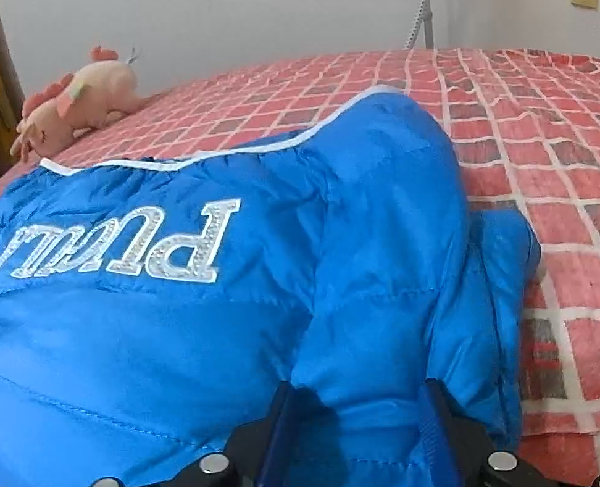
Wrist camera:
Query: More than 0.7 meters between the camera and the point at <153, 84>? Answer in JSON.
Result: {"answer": true}
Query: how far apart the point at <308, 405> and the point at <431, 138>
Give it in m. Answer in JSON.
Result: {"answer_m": 0.136}
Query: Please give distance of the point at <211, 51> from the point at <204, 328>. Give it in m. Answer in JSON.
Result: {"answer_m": 1.262}
